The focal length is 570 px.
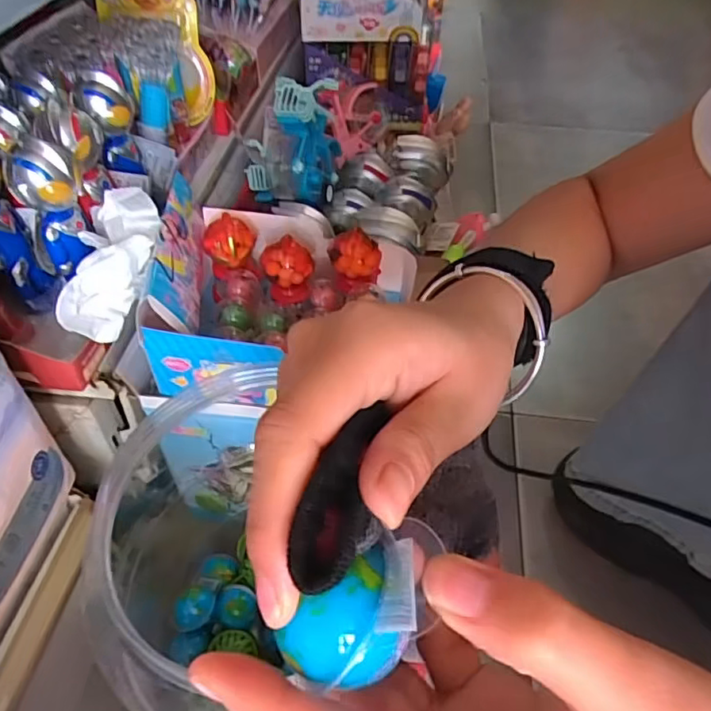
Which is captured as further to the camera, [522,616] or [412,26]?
[412,26]

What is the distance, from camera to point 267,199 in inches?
25.44

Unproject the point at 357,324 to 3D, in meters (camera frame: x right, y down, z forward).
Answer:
(0.001, -0.008, 0.150)

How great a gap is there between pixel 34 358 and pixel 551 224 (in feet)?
1.146

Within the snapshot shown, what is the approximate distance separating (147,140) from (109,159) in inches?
1.78

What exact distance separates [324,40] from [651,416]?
656 millimetres

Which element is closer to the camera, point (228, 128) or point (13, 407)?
point (13, 407)

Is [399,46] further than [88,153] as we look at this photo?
Yes

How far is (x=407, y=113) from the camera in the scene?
831mm

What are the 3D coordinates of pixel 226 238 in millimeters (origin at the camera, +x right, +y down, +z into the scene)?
(-104, -94, 458)

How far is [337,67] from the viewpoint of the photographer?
0.800 meters

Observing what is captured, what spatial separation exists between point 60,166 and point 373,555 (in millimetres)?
363

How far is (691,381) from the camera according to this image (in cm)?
35.4

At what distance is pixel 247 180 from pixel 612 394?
19.44 inches

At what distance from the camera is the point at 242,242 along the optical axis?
0.466m

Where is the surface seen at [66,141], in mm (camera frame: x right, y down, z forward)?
(-217, -161, 426)

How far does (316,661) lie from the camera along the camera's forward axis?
0.427 ft

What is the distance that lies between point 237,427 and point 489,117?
103.8 cm

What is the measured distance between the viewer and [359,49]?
0.785 meters

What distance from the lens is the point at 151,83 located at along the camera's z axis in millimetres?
512

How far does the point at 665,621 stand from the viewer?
0.529 metres

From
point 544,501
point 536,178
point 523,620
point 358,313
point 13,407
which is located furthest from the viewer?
point 536,178

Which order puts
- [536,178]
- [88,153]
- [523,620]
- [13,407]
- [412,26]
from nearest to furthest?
[523,620] → [13,407] → [88,153] → [412,26] → [536,178]
